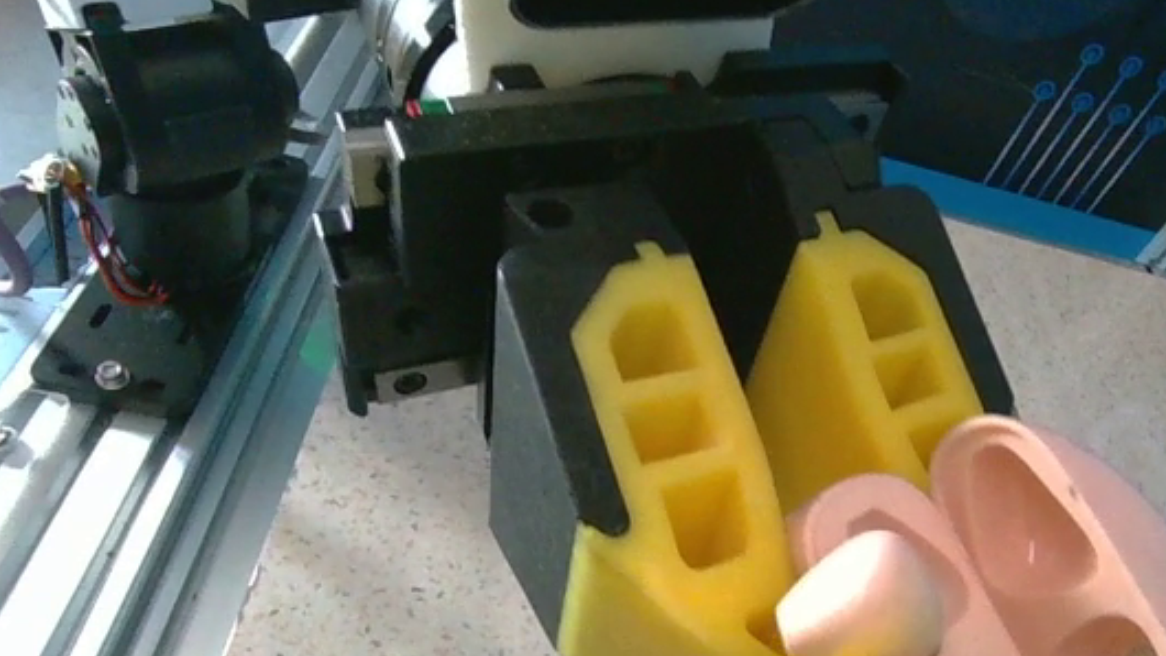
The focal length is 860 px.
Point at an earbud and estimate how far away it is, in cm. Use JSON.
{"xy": [861, 597], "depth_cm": 8.4}
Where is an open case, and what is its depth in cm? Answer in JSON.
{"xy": [1074, 580], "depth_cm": 9.6}
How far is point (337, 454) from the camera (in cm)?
41.5
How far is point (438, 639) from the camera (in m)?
0.372
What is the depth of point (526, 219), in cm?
11.2
